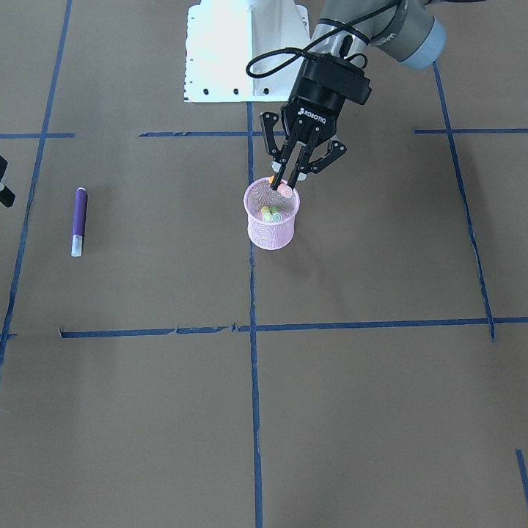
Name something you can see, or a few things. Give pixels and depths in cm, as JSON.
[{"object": "purple highlighter pen", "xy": [81, 203], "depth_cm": 90.5}]
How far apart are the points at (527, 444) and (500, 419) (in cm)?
5.4
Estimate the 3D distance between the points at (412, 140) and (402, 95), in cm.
11.6
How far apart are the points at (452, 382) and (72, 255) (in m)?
0.670
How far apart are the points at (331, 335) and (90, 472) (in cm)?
41.5
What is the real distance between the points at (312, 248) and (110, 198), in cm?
37.9
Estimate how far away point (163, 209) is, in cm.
91.8
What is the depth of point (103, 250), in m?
0.880
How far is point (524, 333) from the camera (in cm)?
84.9
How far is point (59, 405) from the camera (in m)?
0.774
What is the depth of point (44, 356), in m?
0.802
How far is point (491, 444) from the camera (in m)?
0.774
